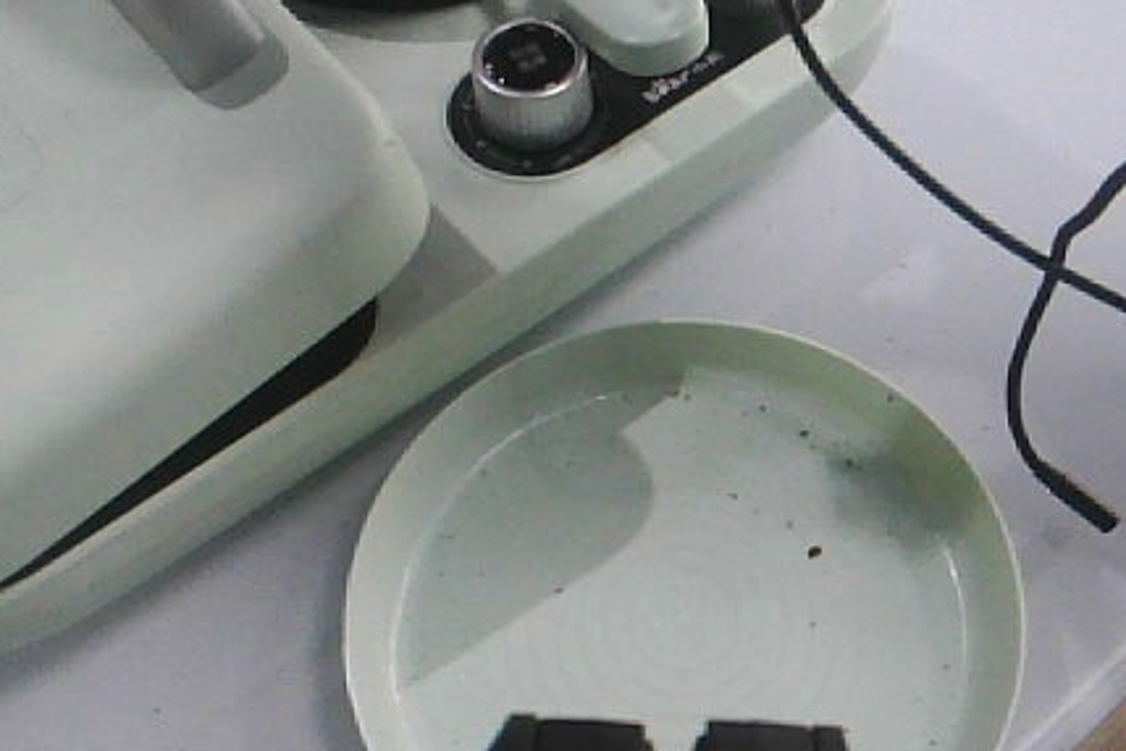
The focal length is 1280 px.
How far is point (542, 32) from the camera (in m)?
0.366
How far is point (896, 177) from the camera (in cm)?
44.8
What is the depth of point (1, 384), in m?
0.285
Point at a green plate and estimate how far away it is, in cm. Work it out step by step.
Pixel: (670, 526)
Endpoints: (355, 558), (1020, 607)
Size in the image = sqrt((1020 - 355)^2 + (607 - 558)^2) = 667 px
Physical size ≈ 18.5 cm
Distance = focal length * physical size / size in the image = 1280 * 18.5 / 667 = 35.5 cm
